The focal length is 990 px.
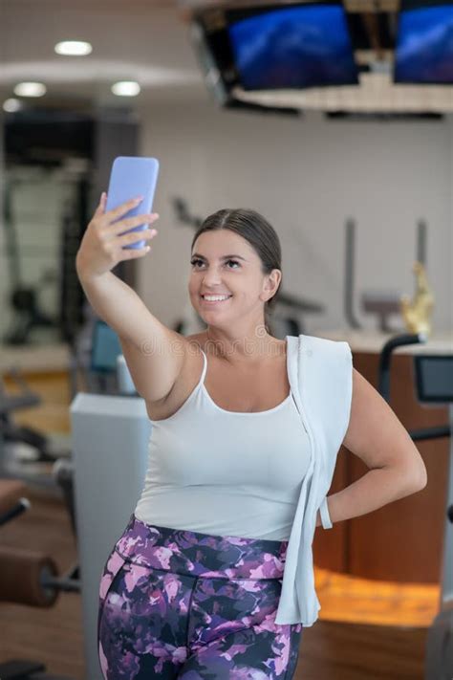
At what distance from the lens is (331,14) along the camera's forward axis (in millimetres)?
3756

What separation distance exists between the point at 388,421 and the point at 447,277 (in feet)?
24.4

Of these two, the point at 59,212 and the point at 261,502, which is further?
the point at 59,212

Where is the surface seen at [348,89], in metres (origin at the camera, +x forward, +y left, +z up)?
(4.35, -0.54, 1.10)

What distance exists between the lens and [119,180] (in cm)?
121

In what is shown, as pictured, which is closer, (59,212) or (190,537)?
(190,537)

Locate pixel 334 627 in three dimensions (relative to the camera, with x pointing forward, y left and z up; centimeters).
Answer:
(215, -23, -63)

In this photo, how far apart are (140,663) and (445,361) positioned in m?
0.99

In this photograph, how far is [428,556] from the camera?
9.81 ft

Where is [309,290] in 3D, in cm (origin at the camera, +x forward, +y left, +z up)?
(809, -68, 41)

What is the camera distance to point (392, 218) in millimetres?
8625

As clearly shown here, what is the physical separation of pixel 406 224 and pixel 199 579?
7577 millimetres

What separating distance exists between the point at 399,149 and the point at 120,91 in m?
3.10

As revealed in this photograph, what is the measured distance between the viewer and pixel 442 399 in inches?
81.0

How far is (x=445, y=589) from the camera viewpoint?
2.36 metres

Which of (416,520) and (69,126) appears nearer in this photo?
(416,520)

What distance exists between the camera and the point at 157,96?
21.3 ft

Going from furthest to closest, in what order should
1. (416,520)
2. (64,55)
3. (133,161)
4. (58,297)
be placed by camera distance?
(58,297) > (64,55) > (416,520) > (133,161)

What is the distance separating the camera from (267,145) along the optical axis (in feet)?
25.8

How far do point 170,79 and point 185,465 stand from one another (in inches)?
219

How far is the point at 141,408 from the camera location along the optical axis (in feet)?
7.06

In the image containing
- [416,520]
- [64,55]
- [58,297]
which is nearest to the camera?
[416,520]

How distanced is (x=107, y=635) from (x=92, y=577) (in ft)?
2.94
